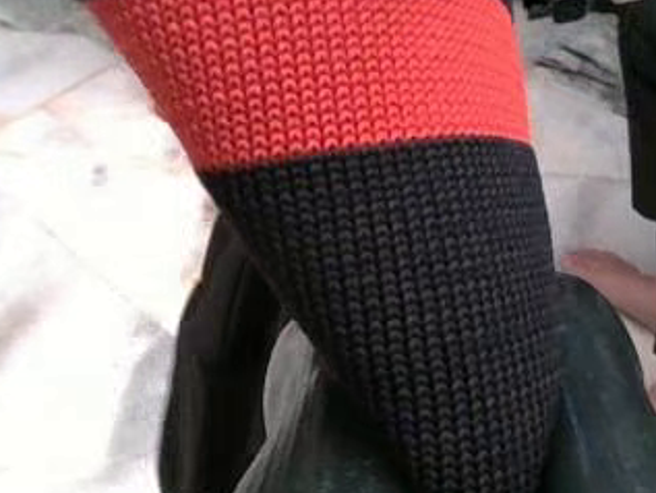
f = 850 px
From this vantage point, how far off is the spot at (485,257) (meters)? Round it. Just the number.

0.06

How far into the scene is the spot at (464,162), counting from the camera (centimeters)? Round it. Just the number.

6

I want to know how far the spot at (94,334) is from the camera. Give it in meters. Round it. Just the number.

1.07

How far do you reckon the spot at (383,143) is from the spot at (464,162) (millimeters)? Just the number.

6

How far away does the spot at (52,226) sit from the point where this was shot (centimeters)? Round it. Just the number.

118

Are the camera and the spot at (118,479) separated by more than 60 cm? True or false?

True

